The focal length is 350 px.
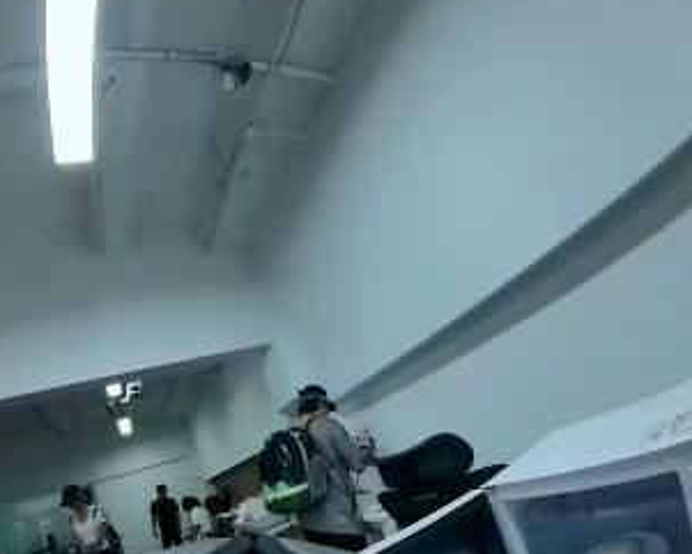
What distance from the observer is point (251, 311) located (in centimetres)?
292.3

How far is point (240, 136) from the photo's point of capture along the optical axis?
2.32 metres

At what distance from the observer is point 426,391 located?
6.593ft

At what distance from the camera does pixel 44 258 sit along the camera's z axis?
2210 millimetres

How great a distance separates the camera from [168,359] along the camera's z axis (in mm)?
2317

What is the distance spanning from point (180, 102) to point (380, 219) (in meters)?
1.45

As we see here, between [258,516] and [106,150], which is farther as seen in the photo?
[258,516]

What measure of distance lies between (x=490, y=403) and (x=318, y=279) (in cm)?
142.3

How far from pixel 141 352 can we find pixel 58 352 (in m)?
0.62

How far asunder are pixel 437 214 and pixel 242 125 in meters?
1.41

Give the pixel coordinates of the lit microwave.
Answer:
[651, 490]

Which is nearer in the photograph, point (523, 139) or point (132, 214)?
point (523, 139)

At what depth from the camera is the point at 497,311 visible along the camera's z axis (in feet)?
5.46

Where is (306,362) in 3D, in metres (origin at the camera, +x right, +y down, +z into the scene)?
(-0.309, 0.687, 2.766)

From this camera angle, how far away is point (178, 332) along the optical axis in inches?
97.48

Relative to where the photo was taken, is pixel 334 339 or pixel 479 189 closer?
pixel 479 189

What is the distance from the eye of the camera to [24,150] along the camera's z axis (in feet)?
5.56

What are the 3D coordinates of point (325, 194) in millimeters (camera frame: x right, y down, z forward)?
(-130, -557, 2394)
